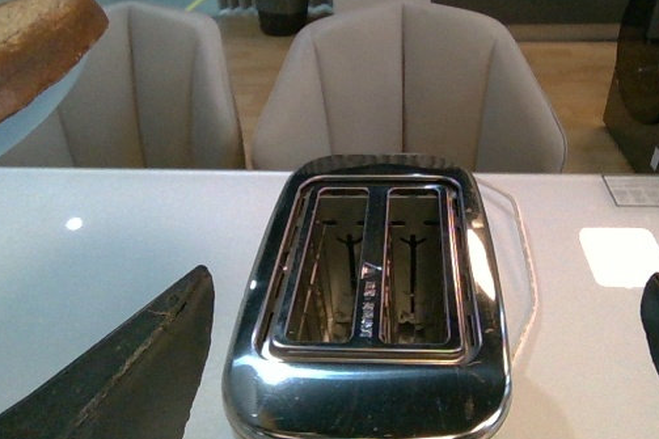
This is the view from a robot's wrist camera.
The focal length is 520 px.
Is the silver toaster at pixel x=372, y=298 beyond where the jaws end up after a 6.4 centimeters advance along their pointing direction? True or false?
true
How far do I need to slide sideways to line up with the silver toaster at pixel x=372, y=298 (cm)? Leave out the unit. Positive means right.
-1.5
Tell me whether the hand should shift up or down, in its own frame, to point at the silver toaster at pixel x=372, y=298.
down
